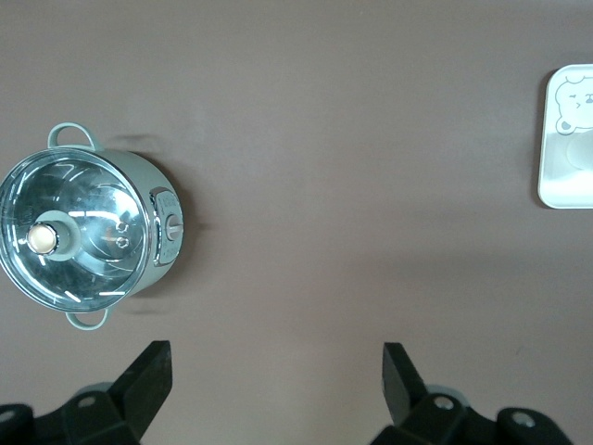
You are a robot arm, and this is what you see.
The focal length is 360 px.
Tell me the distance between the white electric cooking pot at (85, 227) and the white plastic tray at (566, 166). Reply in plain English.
Best guess: 775 mm.
